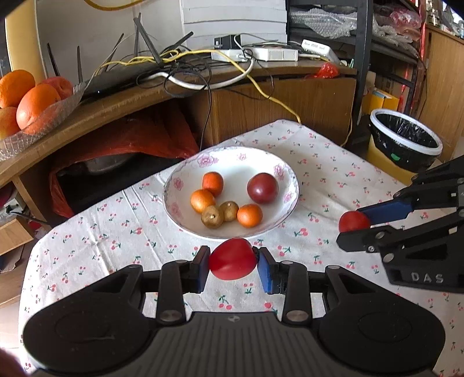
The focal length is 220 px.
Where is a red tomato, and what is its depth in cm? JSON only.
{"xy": [232, 259], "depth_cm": 13.8}
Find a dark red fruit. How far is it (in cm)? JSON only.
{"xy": [263, 186], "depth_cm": 27.0}
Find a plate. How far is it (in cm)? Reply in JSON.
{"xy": [237, 164], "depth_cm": 34.6}
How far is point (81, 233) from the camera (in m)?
0.269
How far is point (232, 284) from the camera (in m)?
0.221
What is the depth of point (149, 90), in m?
0.302
